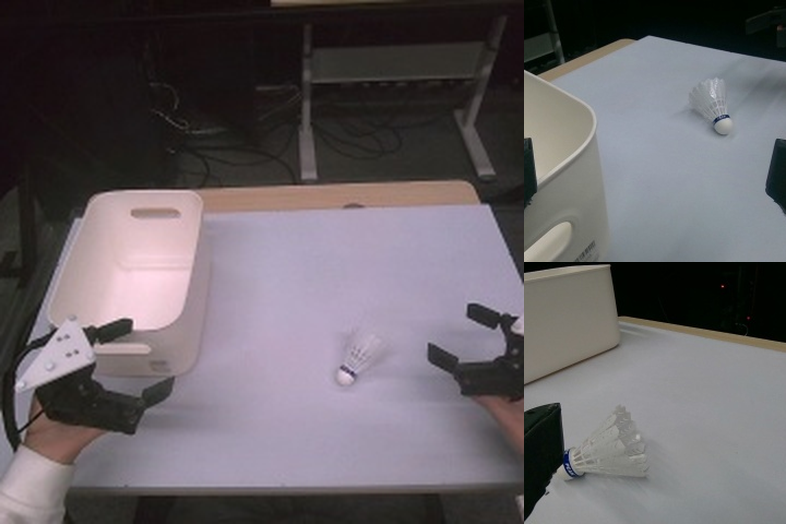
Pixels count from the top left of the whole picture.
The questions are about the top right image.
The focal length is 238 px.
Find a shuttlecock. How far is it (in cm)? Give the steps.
Location: (714, 103)
Endpoints: (704, 81), (714, 129)
Apparent size = sqrt((714 - 704)^2 + (129 - 81)^2) = 49 px
Actual size ≈ 7.3 cm
Depth = focal length * actual size / apparent size = 238 * 7.3 / 49 = 35.5 cm
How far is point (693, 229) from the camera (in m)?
0.239
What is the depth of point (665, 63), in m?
0.554
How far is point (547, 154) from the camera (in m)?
0.256
